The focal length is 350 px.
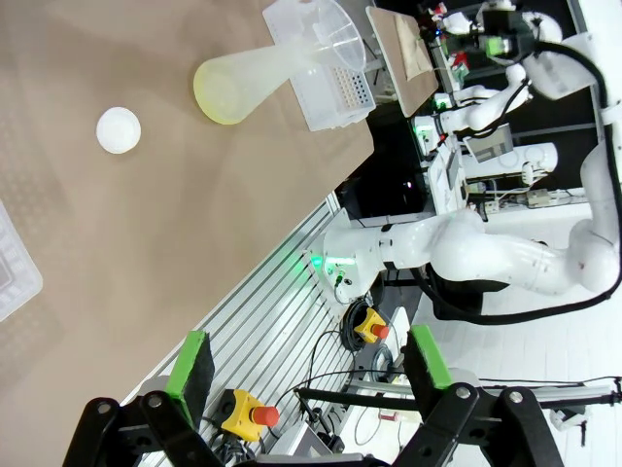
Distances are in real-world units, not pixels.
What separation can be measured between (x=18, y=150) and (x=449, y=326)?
11.720 ft

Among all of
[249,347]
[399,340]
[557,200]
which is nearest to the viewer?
[249,347]

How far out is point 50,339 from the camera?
0.867 feet

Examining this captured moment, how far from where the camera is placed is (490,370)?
2.596m

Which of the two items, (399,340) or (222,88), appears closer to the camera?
(222,88)

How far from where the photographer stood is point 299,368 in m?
0.800

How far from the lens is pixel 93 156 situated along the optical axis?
1.056 feet

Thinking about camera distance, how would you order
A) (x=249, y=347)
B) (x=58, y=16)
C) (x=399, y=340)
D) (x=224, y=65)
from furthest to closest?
(x=399, y=340), (x=249, y=347), (x=224, y=65), (x=58, y=16)

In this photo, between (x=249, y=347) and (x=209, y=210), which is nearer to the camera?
(x=209, y=210)

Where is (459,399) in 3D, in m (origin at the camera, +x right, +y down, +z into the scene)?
(0.046, 0.049, 0.093)

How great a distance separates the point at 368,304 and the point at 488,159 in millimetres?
2344

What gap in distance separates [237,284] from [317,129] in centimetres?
35.4

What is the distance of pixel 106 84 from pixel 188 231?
0.686 ft

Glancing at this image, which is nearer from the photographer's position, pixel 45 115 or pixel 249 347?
pixel 45 115

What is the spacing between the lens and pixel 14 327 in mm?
234

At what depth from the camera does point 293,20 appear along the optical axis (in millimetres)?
562

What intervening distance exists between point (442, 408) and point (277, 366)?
694 millimetres

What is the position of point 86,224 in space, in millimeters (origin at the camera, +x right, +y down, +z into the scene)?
(-230, -15, 313)

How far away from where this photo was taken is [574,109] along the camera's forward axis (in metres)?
3.603

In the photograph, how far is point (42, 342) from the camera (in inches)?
10.10

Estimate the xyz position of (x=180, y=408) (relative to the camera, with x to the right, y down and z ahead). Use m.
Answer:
(-0.040, 0.053, 0.096)

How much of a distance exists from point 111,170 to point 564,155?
18.334 ft

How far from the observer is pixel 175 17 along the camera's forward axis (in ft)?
1.363
